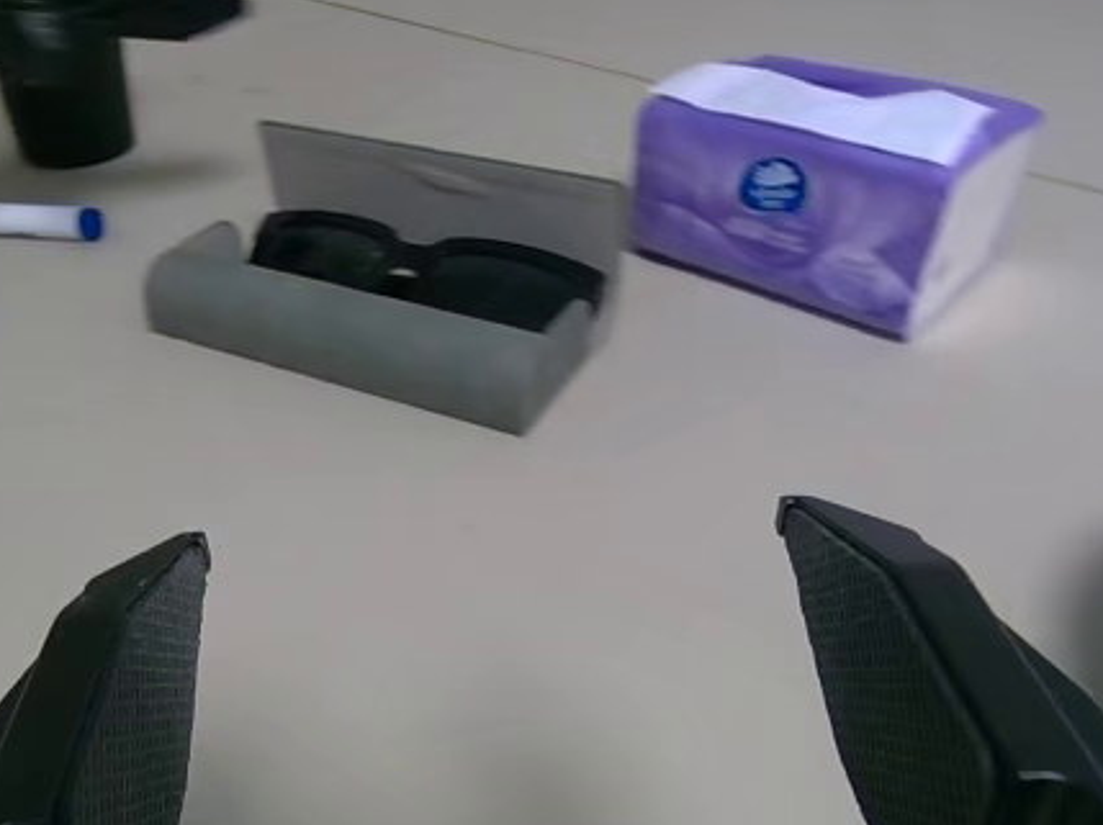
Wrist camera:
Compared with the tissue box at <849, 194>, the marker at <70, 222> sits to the left in the photo.
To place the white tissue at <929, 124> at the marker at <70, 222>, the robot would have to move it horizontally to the left in the image.
